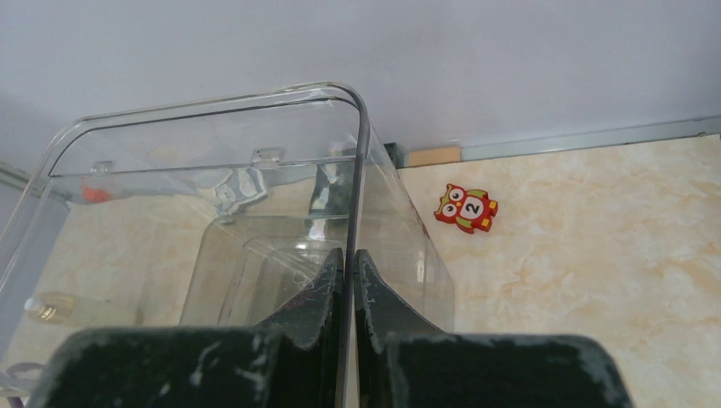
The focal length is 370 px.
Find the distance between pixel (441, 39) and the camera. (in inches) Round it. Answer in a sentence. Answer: The depth of pixel (441, 39) is 15 in.
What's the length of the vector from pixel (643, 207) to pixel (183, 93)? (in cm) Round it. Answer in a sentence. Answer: The real-world distance between pixel (643, 207) and pixel (183, 93) is approximately 58 cm.
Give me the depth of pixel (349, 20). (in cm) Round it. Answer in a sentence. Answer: Pixel (349, 20) lies at roughly 37 cm from the camera.
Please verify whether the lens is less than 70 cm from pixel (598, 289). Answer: yes
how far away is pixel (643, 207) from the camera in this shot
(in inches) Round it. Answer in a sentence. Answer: From where the picture was taken, pixel (643, 207) is about 16 in away.
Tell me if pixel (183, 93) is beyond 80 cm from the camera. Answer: no
